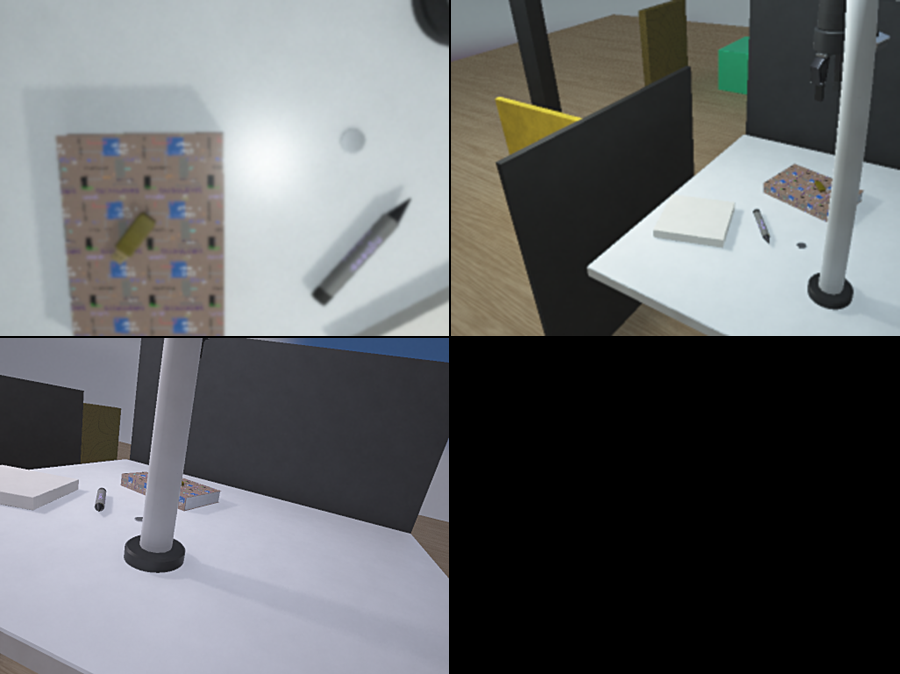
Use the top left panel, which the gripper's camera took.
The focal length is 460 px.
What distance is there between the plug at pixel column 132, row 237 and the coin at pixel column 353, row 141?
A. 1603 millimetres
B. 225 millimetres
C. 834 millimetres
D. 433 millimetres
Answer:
B.
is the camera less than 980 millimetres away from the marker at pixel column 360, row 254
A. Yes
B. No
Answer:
A.
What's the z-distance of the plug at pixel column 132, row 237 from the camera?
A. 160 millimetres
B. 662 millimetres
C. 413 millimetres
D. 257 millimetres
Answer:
C.
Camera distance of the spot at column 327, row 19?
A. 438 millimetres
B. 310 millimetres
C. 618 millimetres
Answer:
A.
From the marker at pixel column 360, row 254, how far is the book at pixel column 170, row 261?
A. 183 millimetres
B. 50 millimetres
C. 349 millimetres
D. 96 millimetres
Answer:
A.
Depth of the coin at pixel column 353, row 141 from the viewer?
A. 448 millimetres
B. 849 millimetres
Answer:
A.
